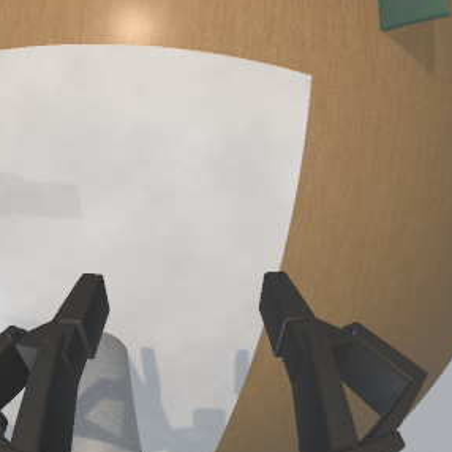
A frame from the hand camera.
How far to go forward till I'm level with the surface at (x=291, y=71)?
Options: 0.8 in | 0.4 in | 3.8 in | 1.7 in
3.8 in
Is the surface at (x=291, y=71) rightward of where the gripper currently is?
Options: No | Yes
Yes
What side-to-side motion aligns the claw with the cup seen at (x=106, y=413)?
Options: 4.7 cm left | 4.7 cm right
4.7 cm left
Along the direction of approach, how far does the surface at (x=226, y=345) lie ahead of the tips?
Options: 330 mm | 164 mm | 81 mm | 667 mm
81 mm
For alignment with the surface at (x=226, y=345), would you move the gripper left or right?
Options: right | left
right
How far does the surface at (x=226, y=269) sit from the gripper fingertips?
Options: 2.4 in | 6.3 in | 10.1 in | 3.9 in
3.9 in
